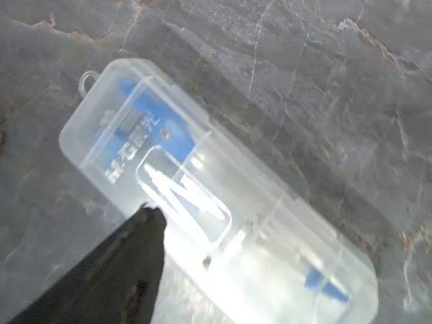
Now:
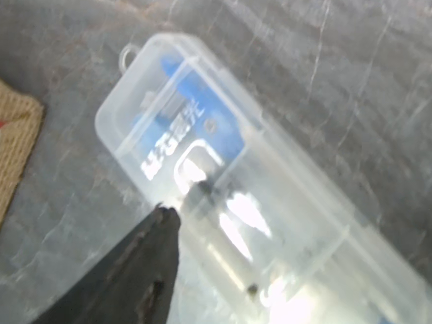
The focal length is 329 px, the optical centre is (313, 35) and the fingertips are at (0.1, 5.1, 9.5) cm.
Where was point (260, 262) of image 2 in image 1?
[212, 238]
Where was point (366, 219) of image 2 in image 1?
[297, 194]
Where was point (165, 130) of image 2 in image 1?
[125, 140]
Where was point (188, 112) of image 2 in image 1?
[145, 123]
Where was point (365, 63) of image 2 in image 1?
[291, 71]
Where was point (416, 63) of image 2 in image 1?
[329, 68]
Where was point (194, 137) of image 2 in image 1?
[152, 143]
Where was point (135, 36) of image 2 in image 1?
[92, 63]
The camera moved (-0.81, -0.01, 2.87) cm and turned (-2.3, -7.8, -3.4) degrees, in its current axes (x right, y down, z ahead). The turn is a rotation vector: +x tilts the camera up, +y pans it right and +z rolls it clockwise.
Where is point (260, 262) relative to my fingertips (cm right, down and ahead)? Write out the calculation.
Match in image 1: (212, 238)
Lens distortion: small
Corrected for the turn = (212, 238) rotated by (2.3, 7.8, 3.4) degrees = (250, 209)
Disparity in y = 209 - 262 = -53 px
Pixels from centre = 209 - 35 = 174 px
Depth = (focal length * move down - pixels from centre * move ahead) / disparity = (329 * (-0.01) - 174 * 2.87) / (-53) = (-3.29 - 499.38) / (-53) = -502.67 / (-53) = 9.5 cm
Right of the camera: about -1.5 cm
Down from the camera: about 6.1 cm
From the fingertips = (right, down, depth) - fingertips = (-1.5, 6.1, 9.5) - (0.1, 5.1, 9.5) = (-1.6, 1.0, 0.0) cm
Would closing now pinch that exact spot? yes
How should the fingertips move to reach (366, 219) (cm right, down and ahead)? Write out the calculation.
Match in image 1: (297, 194)
Lens distortion: small
Corrected for the turn = (297, 194) rotated by (2.3, 7.8, 3.4) degrees = (333, 178)
Disparity in y = 178 - 219 = -41 px
Pixels from centre = 178 - 35 = 143 px
Depth = (focal length * move down - pixels from centre * move ahead) / disparity = (329 * (-0.01) - 143 * 2.87) / (-41) = (-3.29 - 410.41) / (-41) = -413.7 / (-41) = 10.1 cm
Right of the camera: about 1.6 cm
Down from the camera: about 5.3 cm
From the fingertips = (right, down, depth) - fingertips = (1.6, 5.3, 10.1) - (0.1, 5.1, 9.5) = (1.5, 0.2, 0.6) cm
Would closing now pinch that exact spot? yes
